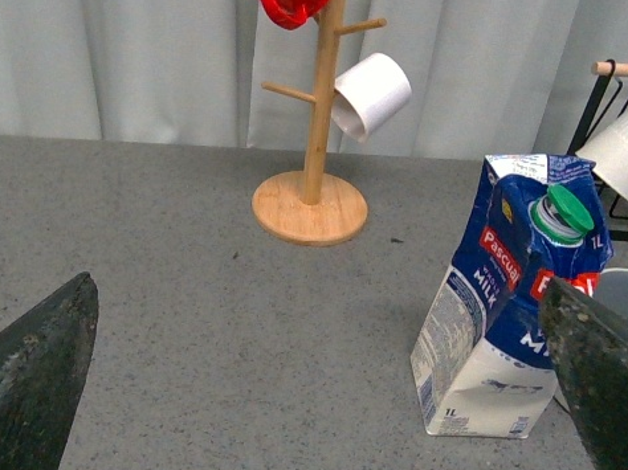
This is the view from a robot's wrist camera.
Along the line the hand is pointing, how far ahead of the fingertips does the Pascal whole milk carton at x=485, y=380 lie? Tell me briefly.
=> 5.8 inches more.
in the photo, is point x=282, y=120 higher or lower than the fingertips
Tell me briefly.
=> Point x=282, y=120 is higher in the photo.
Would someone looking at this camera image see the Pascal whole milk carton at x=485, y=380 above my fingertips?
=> No.
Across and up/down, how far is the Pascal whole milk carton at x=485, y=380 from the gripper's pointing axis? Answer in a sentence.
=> It's 5.0 inches right and 7.8 inches down in the gripper's frame.
